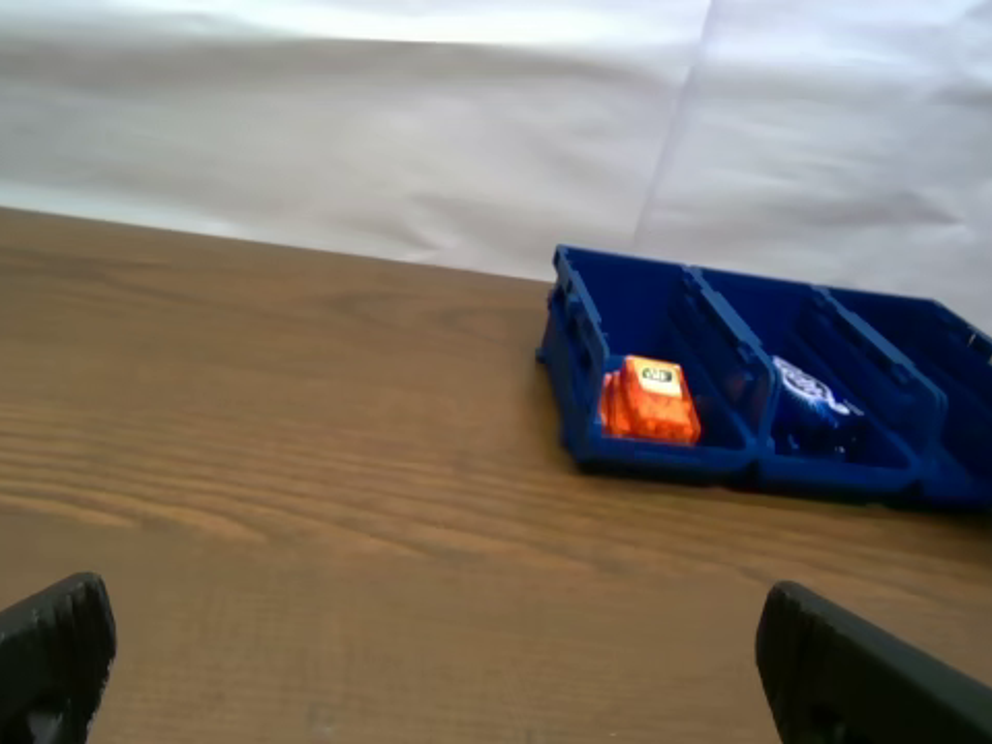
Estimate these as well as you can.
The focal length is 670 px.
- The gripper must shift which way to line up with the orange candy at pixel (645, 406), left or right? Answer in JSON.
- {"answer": "right"}
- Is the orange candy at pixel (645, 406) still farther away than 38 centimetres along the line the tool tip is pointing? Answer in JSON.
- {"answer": false}
